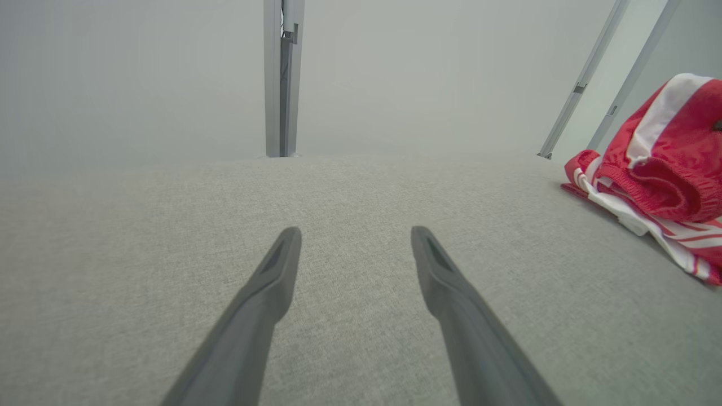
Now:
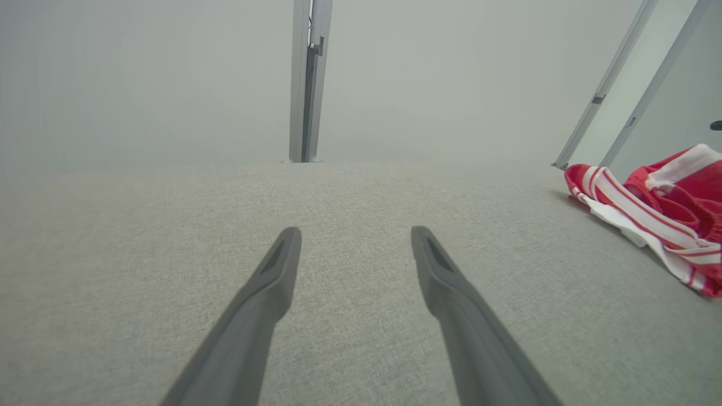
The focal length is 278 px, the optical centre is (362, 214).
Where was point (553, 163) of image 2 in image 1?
[538, 153]
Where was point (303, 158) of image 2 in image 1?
[282, 152]
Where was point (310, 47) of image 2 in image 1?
[283, 37]
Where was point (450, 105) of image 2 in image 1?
[433, 96]
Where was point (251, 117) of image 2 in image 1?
[222, 111]
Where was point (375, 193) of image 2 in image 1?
[356, 187]
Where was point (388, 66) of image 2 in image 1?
[368, 55]
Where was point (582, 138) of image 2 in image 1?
[564, 129]
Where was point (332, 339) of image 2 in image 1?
[302, 370]
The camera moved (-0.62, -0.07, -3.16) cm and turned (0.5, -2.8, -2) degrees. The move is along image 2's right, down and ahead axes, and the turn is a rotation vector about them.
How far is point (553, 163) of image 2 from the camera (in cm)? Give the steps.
Match in image 1: (538, 153)
Lens distortion: small
Without the rotation = (538, 153) rotated by (-0.5, 2.8, 2) degrees = (559, 160)
Disparity in x = 559 - 553 = 6 px, too small to triangulate
Depth by eye: about 104.6 cm
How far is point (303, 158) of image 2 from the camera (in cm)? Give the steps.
Match in image 1: (282, 152)
Lens distortion: small
Without the rotation = (282, 152) rotated by (-0.5, 2.8, 2) degrees = (299, 153)
Disparity in y = 153 - 158 = -5 px, too small to triangulate
Depth by eye: about 69.9 cm
